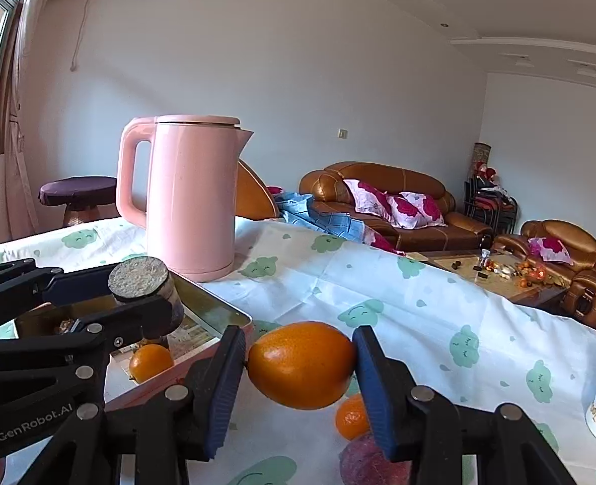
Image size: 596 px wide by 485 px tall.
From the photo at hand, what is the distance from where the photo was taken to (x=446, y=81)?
10.875 feet

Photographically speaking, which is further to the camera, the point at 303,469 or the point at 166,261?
the point at 166,261

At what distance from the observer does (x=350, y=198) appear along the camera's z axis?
8.426ft

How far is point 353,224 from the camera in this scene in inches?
64.82

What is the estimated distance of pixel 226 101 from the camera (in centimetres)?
232.5

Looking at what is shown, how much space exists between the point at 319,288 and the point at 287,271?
0.197ft

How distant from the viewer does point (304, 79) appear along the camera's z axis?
8.378 feet

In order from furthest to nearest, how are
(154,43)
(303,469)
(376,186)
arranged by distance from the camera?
1. (376,186)
2. (154,43)
3. (303,469)

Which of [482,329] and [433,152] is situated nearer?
[482,329]

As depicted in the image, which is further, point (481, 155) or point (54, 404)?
point (481, 155)

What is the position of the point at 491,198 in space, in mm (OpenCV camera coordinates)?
(2457, -573, 3354)

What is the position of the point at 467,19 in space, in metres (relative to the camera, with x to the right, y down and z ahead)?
(1.946, -2.594, 2.470)

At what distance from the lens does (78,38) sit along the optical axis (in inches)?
60.37

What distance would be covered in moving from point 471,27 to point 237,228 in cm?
396.5

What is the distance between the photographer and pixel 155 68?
1.95 meters

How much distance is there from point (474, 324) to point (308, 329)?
13.60 inches

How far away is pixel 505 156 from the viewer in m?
3.58

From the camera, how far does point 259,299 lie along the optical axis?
0.40 m

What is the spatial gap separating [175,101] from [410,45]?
2661 mm

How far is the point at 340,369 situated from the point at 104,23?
2.76 metres

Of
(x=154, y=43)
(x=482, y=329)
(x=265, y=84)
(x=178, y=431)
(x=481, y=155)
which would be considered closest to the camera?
(x=178, y=431)

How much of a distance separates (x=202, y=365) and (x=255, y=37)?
2.81 m

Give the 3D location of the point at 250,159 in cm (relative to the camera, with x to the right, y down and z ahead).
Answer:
(-41.0, -71.8, 259.4)
